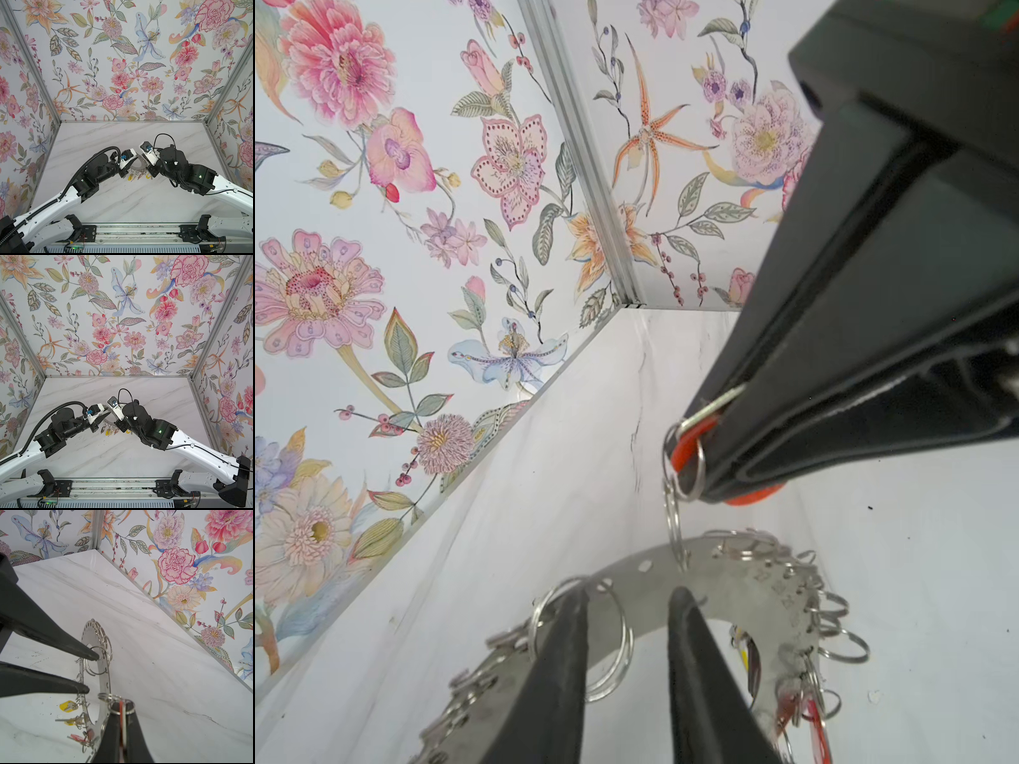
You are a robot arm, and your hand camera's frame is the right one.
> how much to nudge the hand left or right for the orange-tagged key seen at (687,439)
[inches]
right: 0.6
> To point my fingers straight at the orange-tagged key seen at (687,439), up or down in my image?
up
